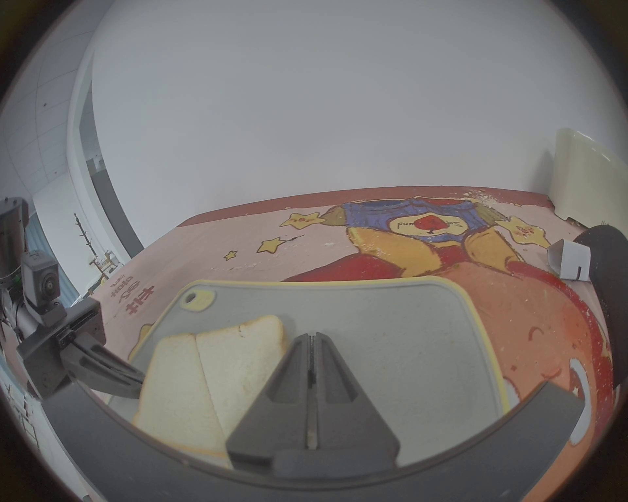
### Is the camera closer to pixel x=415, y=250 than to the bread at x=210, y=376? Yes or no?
No

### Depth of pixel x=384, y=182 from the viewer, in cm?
31.8 cm

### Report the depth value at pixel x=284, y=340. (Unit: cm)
9.0 cm

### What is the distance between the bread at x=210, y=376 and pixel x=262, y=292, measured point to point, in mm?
76 mm

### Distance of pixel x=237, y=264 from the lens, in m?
0.190 m

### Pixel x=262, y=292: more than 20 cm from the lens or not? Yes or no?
No

